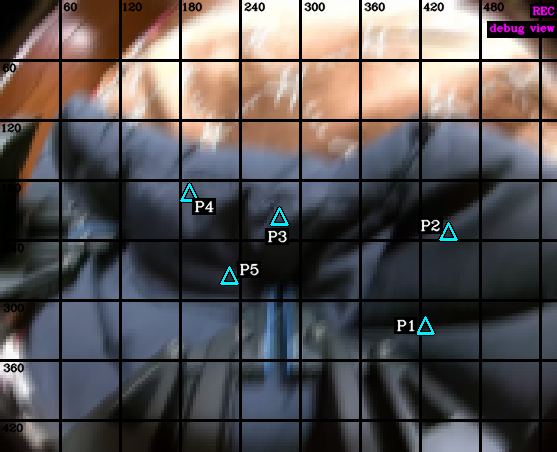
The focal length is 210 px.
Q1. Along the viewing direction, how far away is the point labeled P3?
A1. The camera is separated from the point labeled P3 by 3.4 inches.

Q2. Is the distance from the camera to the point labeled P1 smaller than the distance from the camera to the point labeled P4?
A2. Yes

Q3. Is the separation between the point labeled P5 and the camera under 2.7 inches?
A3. No

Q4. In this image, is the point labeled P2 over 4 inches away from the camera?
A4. No

